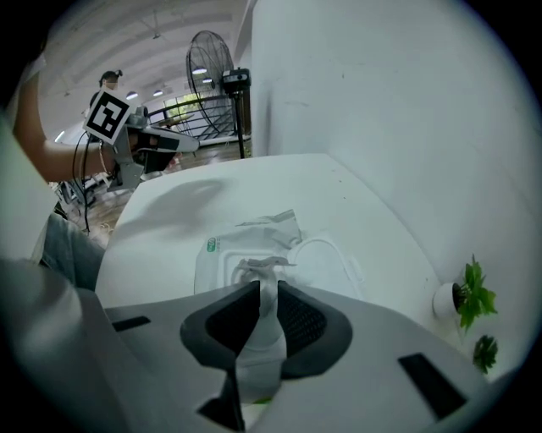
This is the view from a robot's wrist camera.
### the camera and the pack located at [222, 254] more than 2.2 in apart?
Yep

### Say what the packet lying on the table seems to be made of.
It seems to be made of soft, flexible plastic.

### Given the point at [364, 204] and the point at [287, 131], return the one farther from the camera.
The point at [287, 131]

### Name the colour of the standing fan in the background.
Black

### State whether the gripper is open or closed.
Closed, pinching a white sheet

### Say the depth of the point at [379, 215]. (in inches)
Around 8.2 in

